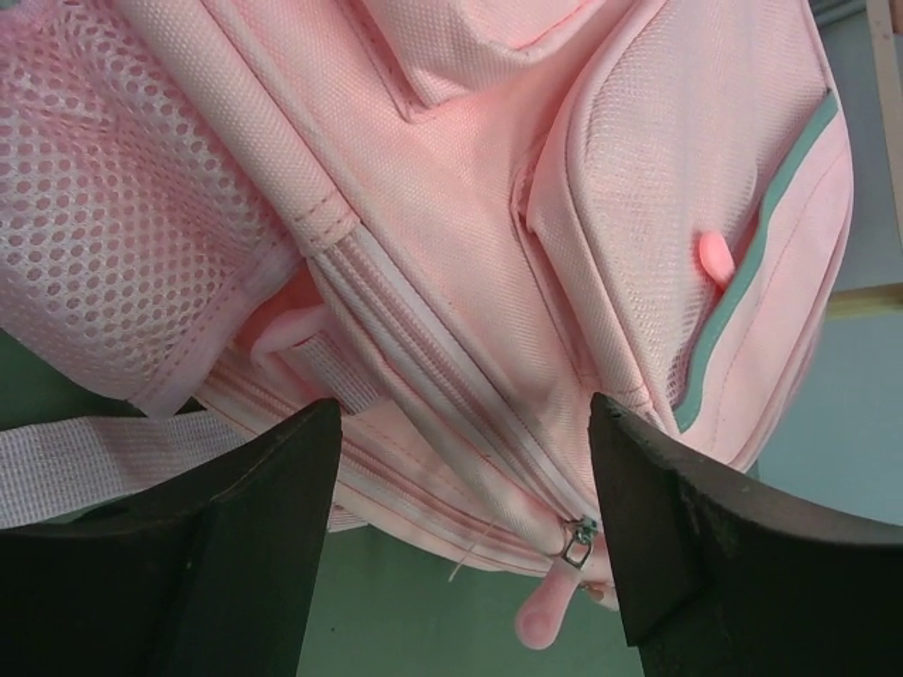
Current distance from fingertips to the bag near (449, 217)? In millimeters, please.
54
